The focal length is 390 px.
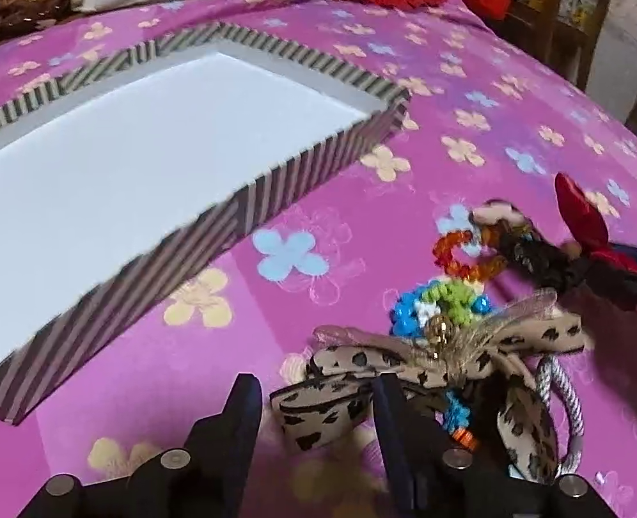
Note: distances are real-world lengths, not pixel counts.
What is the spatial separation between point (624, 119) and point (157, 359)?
2026 millimetres

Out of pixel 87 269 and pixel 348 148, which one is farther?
pixel 348 148

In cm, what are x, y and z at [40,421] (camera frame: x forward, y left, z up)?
(12.7, 12.0, -6.8)

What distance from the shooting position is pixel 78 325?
133 mm

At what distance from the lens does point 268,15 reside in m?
0.509

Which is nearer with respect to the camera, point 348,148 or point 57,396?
point 57,396

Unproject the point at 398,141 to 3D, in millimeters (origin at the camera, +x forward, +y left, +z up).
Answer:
(300, -63, 94)

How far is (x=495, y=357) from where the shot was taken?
0.449 feet

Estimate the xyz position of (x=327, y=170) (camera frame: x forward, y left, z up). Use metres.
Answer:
(0.242, -0.006, 0.055)

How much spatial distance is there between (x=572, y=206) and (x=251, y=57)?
1.038 ft

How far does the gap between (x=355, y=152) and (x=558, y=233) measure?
0.165m

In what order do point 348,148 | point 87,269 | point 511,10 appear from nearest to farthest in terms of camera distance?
point 87,269 → point 348,148 → point 511,10

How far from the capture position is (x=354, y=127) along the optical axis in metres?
0.233

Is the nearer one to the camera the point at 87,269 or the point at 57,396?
the point at 57,396

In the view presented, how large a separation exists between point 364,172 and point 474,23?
0.714 meters

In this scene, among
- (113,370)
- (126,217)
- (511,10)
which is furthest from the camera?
(511,10)

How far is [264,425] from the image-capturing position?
147 millimetres

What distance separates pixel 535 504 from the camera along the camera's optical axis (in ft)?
0.204

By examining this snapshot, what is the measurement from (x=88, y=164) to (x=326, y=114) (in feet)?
0.612

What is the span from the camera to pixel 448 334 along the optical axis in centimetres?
15.6

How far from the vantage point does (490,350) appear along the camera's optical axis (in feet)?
0.455

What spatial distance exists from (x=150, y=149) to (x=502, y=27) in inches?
50.57

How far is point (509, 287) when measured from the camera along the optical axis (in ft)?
0.704
